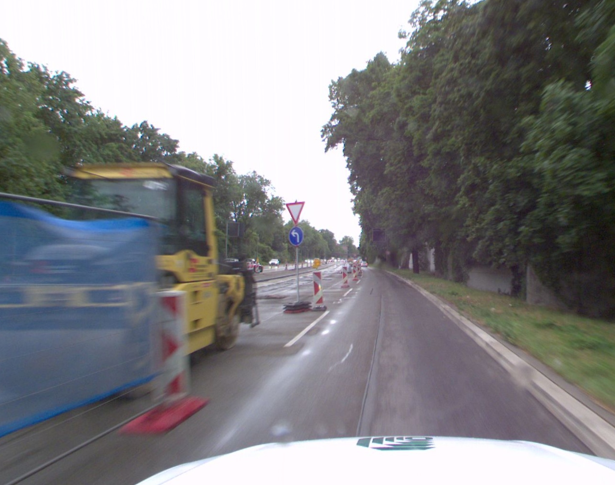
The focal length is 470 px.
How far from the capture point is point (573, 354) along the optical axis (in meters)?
6.03

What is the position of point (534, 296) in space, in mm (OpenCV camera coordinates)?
(8426, 1954, 15903)

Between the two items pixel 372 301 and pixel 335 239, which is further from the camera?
pixel 372 301

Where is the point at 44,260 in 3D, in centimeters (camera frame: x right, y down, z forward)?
(-183, 13, 376)

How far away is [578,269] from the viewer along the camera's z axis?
14.2 metres

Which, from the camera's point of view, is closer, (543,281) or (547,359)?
(547,359)

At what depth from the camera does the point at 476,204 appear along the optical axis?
15939 millimetres

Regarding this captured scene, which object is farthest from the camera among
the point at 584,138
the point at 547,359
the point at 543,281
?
the point at 543,281

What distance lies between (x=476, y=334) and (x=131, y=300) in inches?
244

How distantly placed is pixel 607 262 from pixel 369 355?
10.7 metres

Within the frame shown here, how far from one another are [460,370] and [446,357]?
959mm

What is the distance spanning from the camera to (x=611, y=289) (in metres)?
13.5

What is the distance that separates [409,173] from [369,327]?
2746cm

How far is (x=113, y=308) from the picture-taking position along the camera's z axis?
4570 mm

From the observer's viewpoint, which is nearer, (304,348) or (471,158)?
(304,348)

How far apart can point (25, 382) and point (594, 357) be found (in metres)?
6.28

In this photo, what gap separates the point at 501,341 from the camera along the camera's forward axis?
24.6 ft

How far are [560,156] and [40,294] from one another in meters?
8.31

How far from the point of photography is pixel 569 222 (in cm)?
1044

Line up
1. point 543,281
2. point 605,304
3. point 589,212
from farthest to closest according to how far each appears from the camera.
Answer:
point 543,281
point 605,304
point 589,212

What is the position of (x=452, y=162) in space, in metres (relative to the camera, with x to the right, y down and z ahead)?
(7.25, -3.91, 22.16)

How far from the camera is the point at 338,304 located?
16875 millimetres

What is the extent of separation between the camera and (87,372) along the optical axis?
4.25 metres
